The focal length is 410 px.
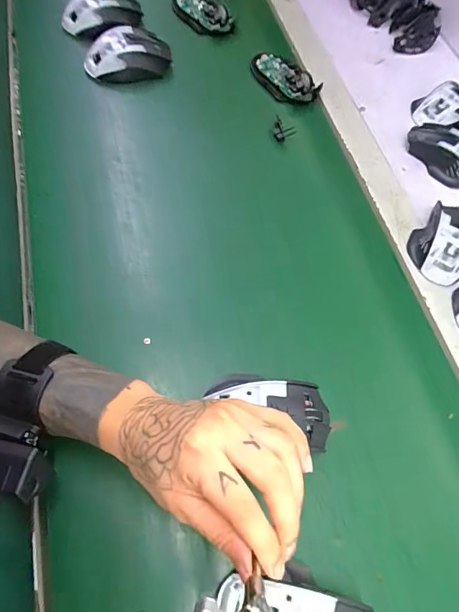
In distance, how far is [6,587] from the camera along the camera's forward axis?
29.4 centimetres

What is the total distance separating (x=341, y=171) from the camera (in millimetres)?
733

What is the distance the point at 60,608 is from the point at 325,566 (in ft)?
0.68

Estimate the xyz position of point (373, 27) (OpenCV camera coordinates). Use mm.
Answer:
(248, -480, 704)

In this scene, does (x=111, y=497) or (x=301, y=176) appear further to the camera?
(x=301, y=176)

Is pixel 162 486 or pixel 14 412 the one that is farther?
pixel 14 412

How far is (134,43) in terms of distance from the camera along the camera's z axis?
0.54m

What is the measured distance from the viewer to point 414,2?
0.73 m

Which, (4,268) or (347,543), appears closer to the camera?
(347,543)

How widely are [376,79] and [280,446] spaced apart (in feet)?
2.33

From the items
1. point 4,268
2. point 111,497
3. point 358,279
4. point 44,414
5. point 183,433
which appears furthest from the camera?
point 358,279

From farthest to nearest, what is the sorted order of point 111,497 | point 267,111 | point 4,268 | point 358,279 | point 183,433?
point 358,279, point 267,111, point 4,268, point 111,497, point 183,433

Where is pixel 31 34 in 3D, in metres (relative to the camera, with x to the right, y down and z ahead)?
(-0.286, -0.391, 0.588)

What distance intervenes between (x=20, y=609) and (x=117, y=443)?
0.482 feet

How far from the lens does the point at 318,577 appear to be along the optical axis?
0.32 metres

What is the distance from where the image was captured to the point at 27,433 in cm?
28.6

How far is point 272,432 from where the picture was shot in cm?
25.2

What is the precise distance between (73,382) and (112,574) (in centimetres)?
16.4

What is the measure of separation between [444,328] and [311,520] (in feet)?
0.82

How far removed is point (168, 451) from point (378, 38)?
78.9cm

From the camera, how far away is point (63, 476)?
338 mm

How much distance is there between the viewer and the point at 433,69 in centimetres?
74.6

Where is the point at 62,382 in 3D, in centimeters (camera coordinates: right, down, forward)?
(-11.7, 5.4, 28.7)
